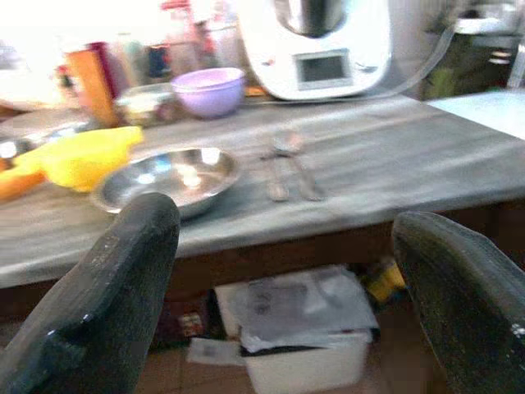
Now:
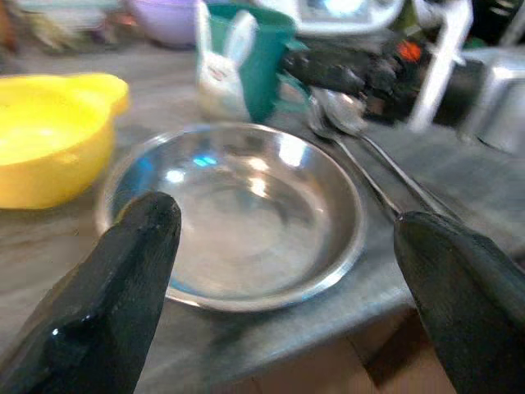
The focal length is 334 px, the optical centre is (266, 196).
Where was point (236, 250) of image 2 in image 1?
hidden
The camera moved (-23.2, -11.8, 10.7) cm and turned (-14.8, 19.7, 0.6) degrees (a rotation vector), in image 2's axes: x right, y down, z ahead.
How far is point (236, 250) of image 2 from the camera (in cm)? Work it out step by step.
Same point in image 1: hidden, so can't triangulate
Estimated depth ≈ 20.5 cm
